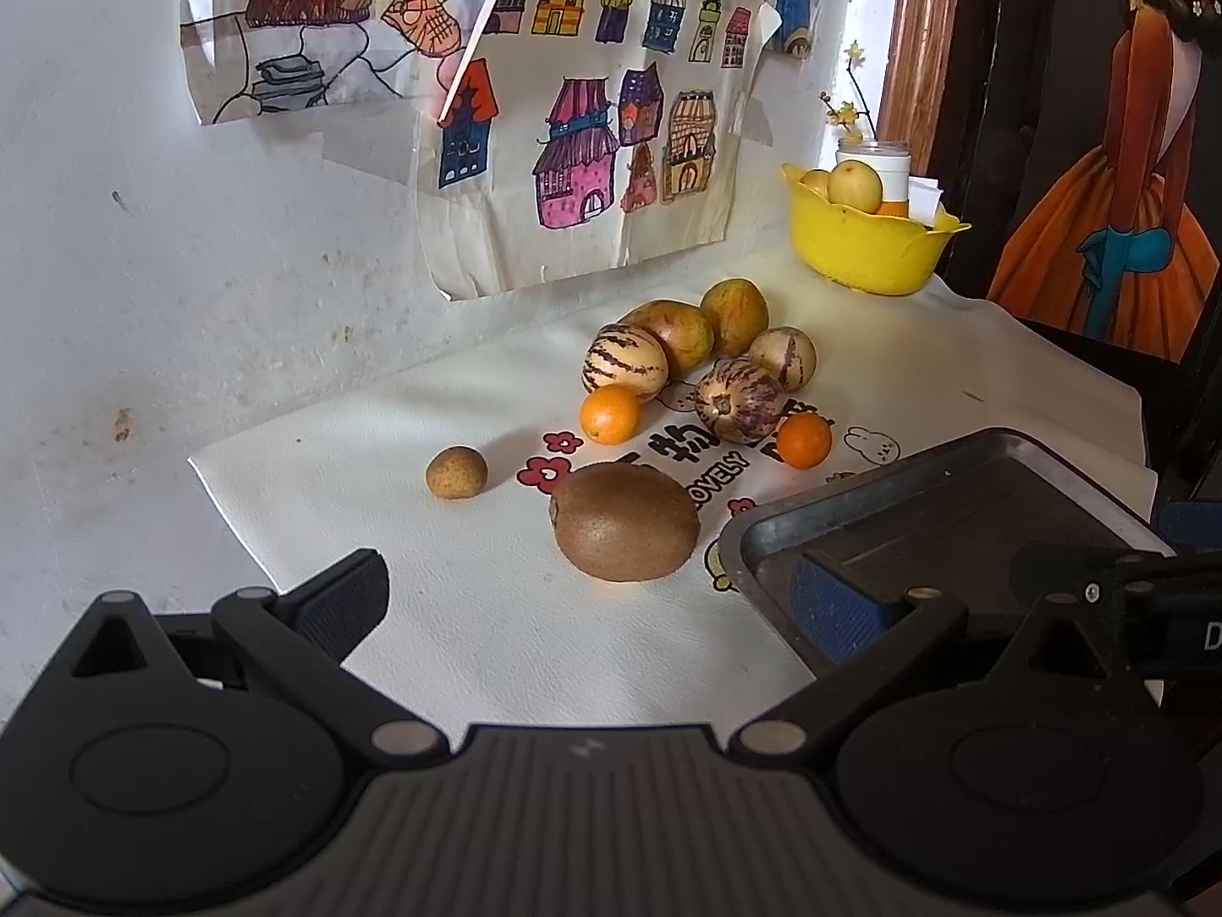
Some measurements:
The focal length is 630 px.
The yellow bowl at (867,240) doesn't move. Which direction in the frame, up or down, does the empty metal tray at (948,494) have to travel to reach it?
up

If the robot picked up the empty metal tray at (948,494), would it need to carry it left or right to reach the brown kiwi?
left

The yellow bowl at (867,240) is fixed in place. Closer to the camera or farther from it: which way does the small tan round fruit at (457,473) have to go to reach it?
farther

Direction check: does moving the white printed cloth at (381,494) to the brown kiwi mean going left or right in the image?
right

Taking the empty metal tray at (948,494) as the reference point, is the small tan round fruit at (457,473) to the right or to the left in the picture?
left

